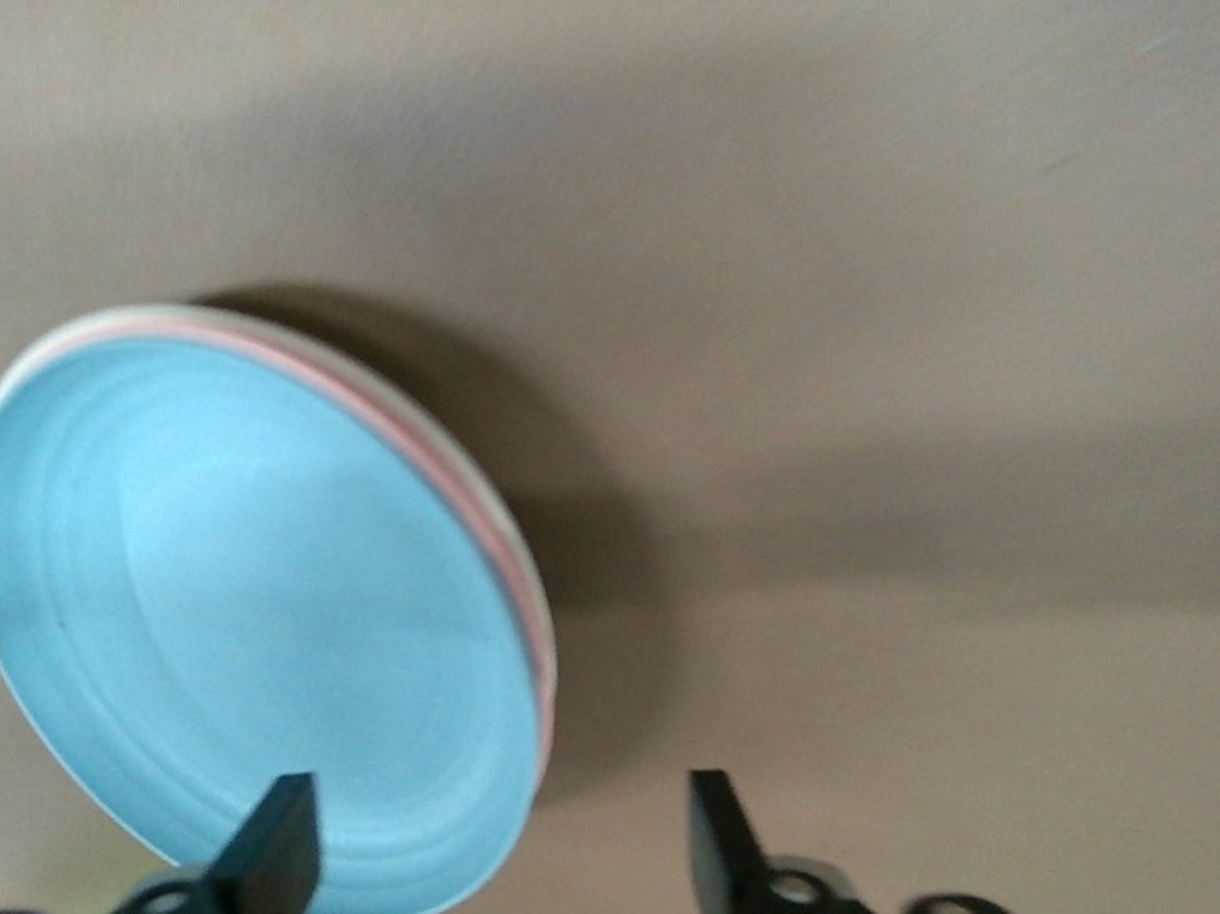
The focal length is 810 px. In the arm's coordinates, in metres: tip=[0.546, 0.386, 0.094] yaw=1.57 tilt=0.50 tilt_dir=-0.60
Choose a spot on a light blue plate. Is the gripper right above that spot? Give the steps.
Light blue plate: at (244, 646)
Where the gripper would land: (609, 554)
Offset right in the picture ≈ -0.116 m
Offset up in the picture ≈ -0.040 m
Picture right, in the arm's axes = (cos(yaw), sin(yaw)) = (cos(1.57), sin(1.57)) = (0.001, 1.000)
Picture up, in the arm's axes = (-sin(yaw), cos(yaw)) = (-1.000, 0.001)
Move = offset right × picture right + offset up × picture up = -0.116 × (0.001, 1.000) + (-0.040) × (-1.000, 0.001) = (0.040, -0.116) m
Goal = tip + move = (0.546, 0.386) + (0.040, -0.116) = (0.586, 0.270) m
Distance to move = √(0.040² + (-0.116)²) = 0.123 m
Lined up (within 0.02 m)? 0.123 ≥ 0.02, so no
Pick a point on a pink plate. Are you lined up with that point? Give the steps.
Pink plate: at (517, 573)
Where the gripper would land: (609, 554)
Offset right in the picture ≈ -0.016 m
Offset up in the picture ≈ 0.015 m (measured parallel to the ground, though from here the point appears below the landing spot)
Picture right, in the arm's axes = (cos(yaw), sin(yaw)) = (cos(1.57), sin(1.57)) = (0.001, 1.000)
Picture up, in the arm's axes = (-sin(yaw), cos(yaw)) = (-1.000, 0.001)
Move = offset right × picture right + offset up × picture up = -0.016 × (0.001, 1.000) + 0.015 × (-1.000, 0.001) = (-0.015, -0.016) m
Goal = tip + move = (0.546, 0.386) + (-0.015, -0.016) = (0.531, 0.370) m
Distance to move = √((-0.015)² + (-0.016)²) = 0.022 m
Lined up (within 0.02 m)? 0.022 ≥ 0.02, so no
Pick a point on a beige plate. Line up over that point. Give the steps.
Beige plate: at (86, 336)
Where the gripper would land: (609, 554)
Offset right in the picture ≈ -0.128 m
Offset up in the picture ≈ 0.069 m
Picture right, in the arm's axes = (cos(yaw), sin(yaw)) = (cos(1.57), sin(1.57)) = (0.001, 1.000)
Picture up, in the arm's axes = (-sin(yaw), cos(yaw)) = (-1.000, 0.001)
Move = offset right × picture right + offset up × picture up = -0.128 × (0.001, 1.000) + 0.069 × (-1.000, 0.001) = (-0.069, -0.128) m
Goal = tip + move = (0.546, 0.386) + (-0.069, -0.128) = (0.477, 0.258) m
Distance to move = √((-0.069)² + (-0.128)²) = 0.145 m
Lined up before moving (within 0.02 m)? 0.145 ≥ 0.02, so no
